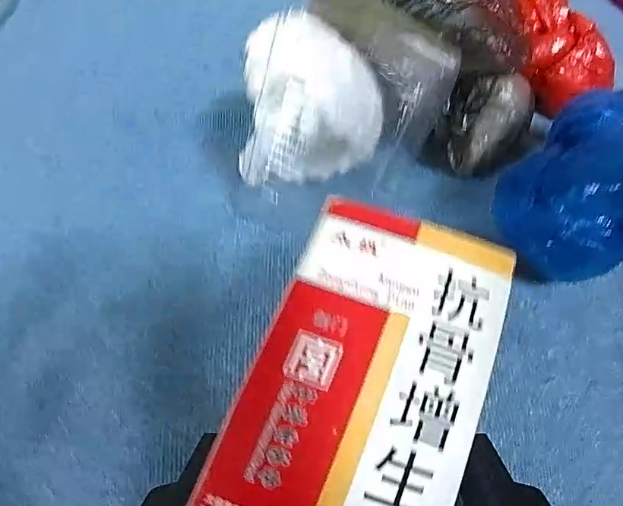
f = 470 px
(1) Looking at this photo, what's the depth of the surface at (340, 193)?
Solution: About 18 centimeters from the camera.
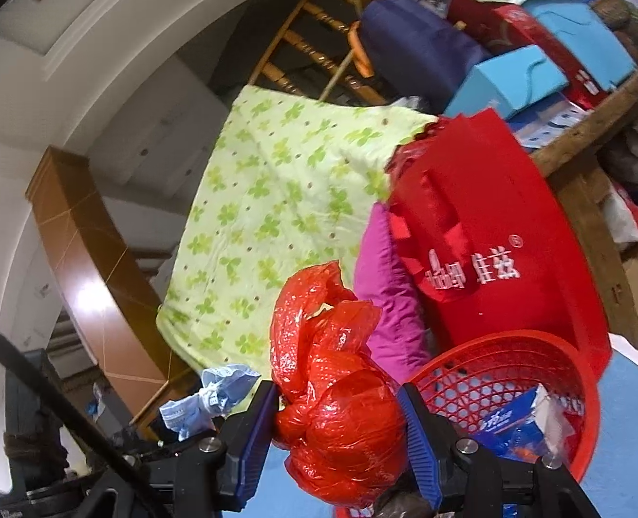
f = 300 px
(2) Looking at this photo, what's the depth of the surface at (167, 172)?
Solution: About 315 centimeters from the camera.
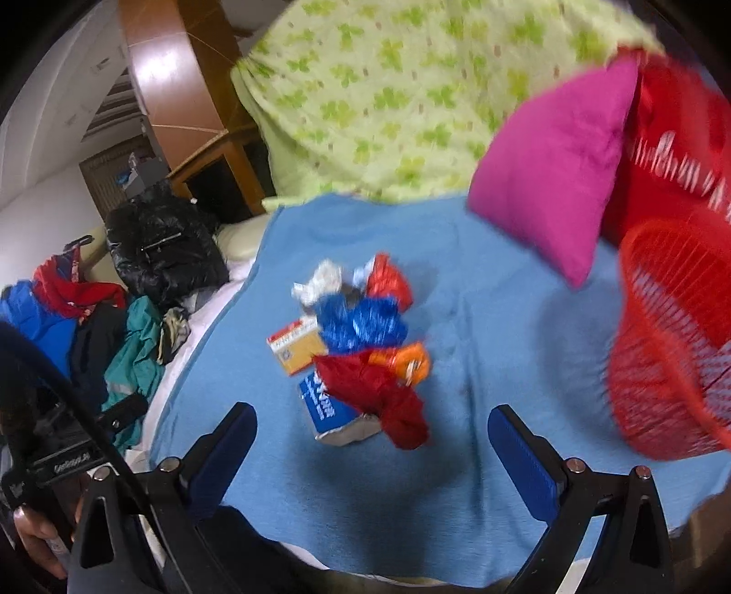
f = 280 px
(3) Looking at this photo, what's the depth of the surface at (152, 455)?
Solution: About 32 centimeters from the camera.
